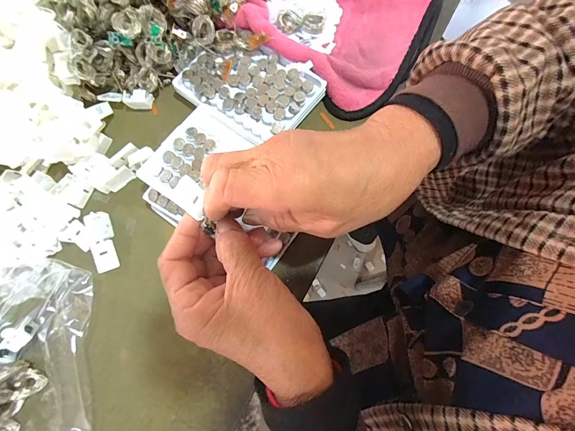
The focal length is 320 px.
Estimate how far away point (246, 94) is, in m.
0.315
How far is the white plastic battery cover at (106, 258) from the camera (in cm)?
29.8
